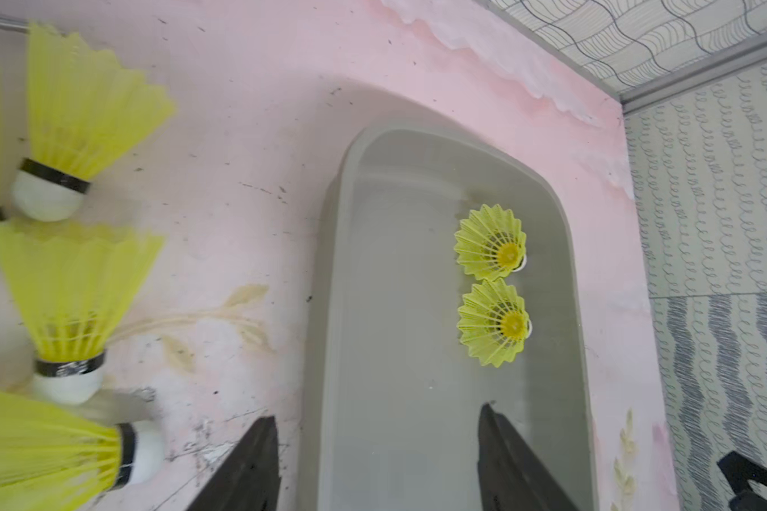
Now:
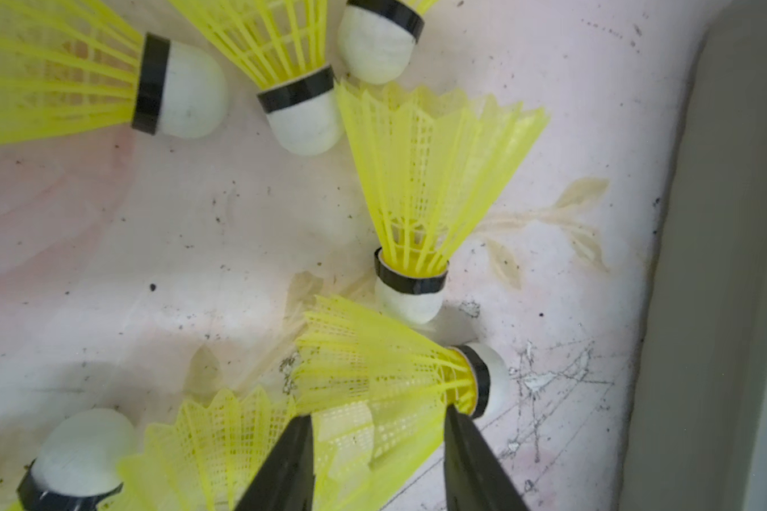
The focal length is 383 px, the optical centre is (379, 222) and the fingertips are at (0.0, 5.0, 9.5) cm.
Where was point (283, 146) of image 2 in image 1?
out of view
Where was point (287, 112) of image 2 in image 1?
out of view
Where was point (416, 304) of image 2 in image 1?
[62, 385]
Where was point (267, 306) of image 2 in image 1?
out of view
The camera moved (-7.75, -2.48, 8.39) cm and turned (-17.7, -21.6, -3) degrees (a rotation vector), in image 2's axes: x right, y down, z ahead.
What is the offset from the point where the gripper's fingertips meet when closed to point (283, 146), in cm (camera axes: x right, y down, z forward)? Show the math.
In image 1: out of view, so can't triangulate
Depth ≈ 12.4 cm
Right of the camera ≈ -3.1 cm
Down from the camera ≈ -2.3 cm
From the fingertips = (right, down, depth) - fingertips = (-3.1, -2.3, 12.4) - (0.0, 5.0, 9.5) = (-3.1, -7.3, 2.9) cm
Between the fingers? no
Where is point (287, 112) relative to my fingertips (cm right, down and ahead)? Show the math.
In image 1: out of view, so can't triangulate
Depth ≈ 11.3 cm
Right of the camera ≈ -2.7 cm
Down from the camera ≈ -3.0 cm
From the fingertips = (right, down, depth) - fingertips = (-2.7, -3.0, 11.3) - (0.0, 5.0, 9.5) = (-2.7, -8.0, 1.8) cm
Between the fingers? no
